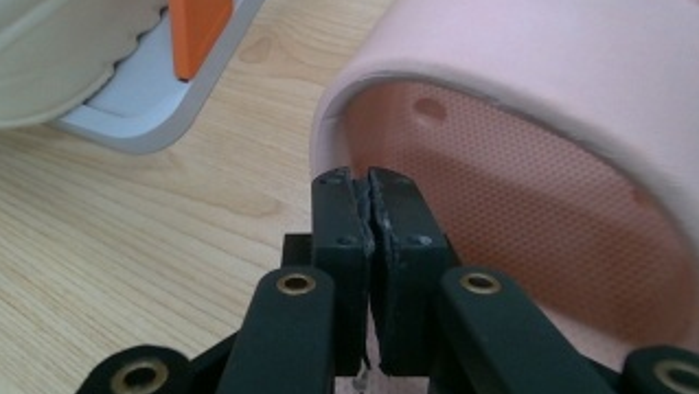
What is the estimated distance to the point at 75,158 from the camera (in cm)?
19.1

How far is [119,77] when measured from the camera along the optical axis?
190 millimetres

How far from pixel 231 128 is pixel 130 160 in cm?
4.3

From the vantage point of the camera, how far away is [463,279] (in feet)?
0.245

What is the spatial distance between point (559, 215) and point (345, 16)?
11.7 cm

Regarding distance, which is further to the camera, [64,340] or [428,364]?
[64,340]

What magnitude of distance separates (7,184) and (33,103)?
0.143 ft

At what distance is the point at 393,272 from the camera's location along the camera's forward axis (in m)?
0.077

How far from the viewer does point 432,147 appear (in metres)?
0.157

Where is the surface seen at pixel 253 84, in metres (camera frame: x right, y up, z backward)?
(-0.040, 0.046, -0.192)

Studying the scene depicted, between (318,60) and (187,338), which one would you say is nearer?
(187,338)

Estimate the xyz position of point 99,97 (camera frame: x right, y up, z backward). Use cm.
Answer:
(-10.2, 4.1, -18.7)

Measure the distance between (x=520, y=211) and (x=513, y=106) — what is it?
0.060 metres

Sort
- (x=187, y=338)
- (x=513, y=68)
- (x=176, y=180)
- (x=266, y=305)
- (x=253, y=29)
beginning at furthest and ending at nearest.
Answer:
(x=253, y=29), (x=176, y=180), (x=187, y=338), (x=513, y=68), (x=266, y=305)

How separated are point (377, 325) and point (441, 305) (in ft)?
0.052

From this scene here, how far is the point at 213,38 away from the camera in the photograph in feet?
0.603

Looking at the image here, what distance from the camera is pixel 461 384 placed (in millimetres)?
71

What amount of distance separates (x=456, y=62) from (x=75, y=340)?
0.503ft

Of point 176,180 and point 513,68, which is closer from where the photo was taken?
point 513,68

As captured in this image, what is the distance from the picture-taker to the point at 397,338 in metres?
0.080

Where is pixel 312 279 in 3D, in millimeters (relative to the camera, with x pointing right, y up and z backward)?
(-6, -12, -73)

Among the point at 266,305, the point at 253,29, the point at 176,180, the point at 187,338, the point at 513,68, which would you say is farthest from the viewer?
the point at 253,29

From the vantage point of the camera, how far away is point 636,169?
8.4 centimetres
